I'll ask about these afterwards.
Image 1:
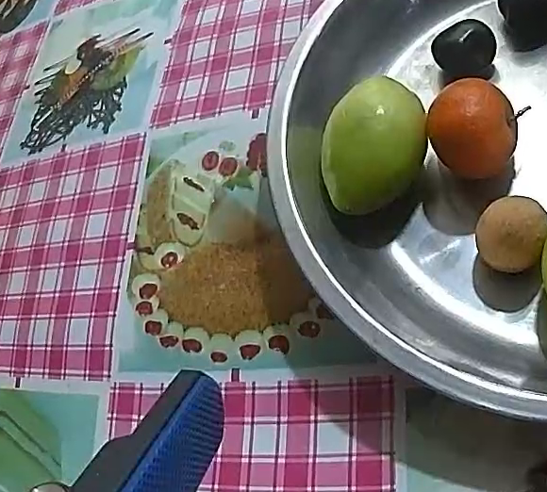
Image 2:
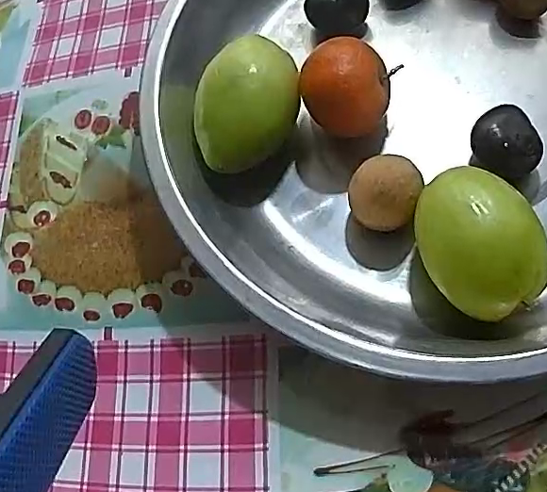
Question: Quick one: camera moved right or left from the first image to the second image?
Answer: right

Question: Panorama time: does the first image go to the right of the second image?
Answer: no

